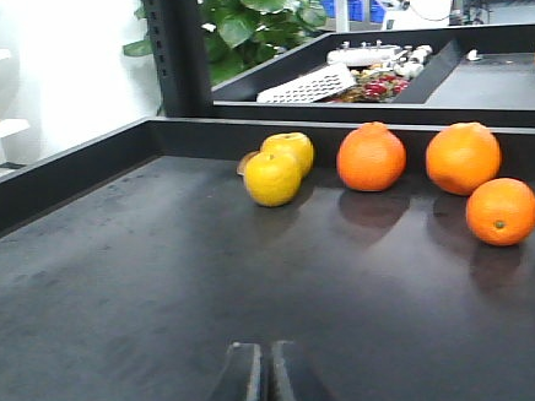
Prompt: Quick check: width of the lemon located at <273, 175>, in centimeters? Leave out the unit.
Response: 8.4

